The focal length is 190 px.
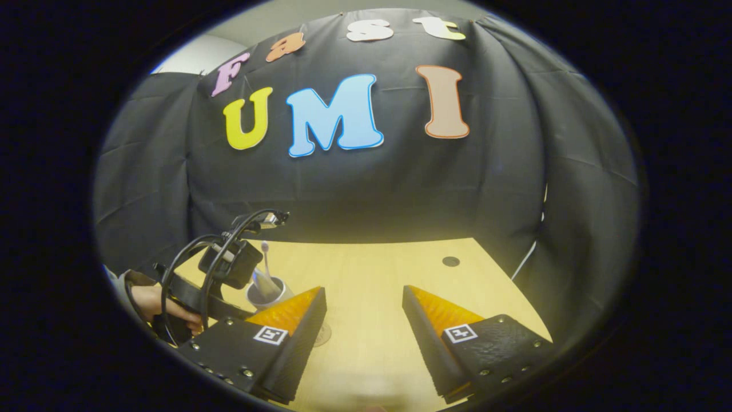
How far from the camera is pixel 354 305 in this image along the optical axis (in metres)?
0.34

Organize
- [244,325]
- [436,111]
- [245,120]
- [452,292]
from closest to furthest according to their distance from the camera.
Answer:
[244,325] < [452,292] < [436,111] < [245,120]

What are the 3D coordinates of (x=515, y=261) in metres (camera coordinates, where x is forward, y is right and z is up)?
(0.530, 0.595, -0.228)

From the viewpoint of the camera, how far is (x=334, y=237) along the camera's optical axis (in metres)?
0.67

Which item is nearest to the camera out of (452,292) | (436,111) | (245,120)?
(452,292)

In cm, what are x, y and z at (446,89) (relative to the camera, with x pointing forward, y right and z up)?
(39.9, 24.2, 42.0)

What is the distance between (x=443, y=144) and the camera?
478mm

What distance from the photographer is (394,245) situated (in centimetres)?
61.4

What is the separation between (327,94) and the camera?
493 millimetres

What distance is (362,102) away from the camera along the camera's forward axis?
0.47 meters

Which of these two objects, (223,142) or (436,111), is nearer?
(436,111)

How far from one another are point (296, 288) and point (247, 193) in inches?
21.45

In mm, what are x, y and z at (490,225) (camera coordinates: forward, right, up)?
(526, 426, -55)

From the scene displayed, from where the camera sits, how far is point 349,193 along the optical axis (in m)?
0.59

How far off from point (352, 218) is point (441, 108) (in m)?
0.50

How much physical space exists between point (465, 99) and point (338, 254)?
0.71m

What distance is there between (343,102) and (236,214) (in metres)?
0.73

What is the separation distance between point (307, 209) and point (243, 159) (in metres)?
0.40

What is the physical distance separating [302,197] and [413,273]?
0.48 meters

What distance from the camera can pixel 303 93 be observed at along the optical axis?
1.676ft

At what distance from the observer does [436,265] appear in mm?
465

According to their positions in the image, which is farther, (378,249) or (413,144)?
(378,249)
